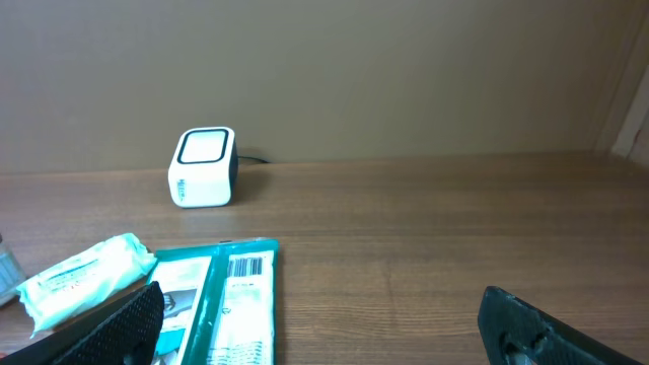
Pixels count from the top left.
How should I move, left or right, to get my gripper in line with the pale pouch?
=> Left
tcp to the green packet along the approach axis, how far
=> 18.9 cm
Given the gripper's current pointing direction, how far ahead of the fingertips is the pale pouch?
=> 18.3 cm
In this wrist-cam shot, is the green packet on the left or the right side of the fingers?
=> Left
